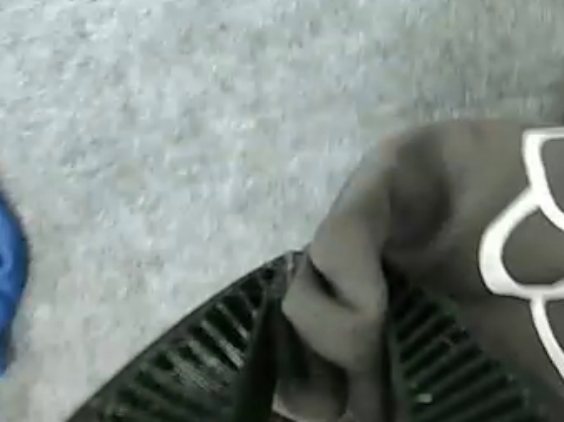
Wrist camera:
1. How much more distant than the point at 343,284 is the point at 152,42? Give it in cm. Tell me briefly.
10.7 centimeters, approximately.
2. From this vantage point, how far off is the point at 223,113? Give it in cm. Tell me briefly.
Roughly 22.7 centimeters from the viewpoint.
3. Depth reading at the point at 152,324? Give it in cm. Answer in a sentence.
Its depth is about 24.4 centimeters.
